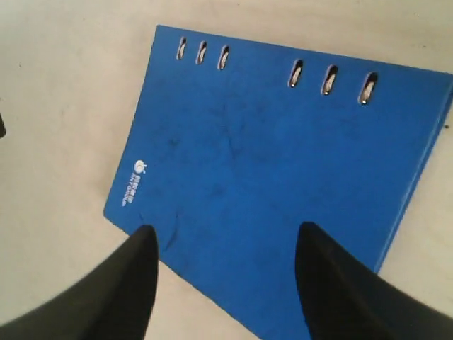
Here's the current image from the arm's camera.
Distance of the blue binder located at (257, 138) from the gripper fingertips? Answer in cm. Digits only.
=> 9
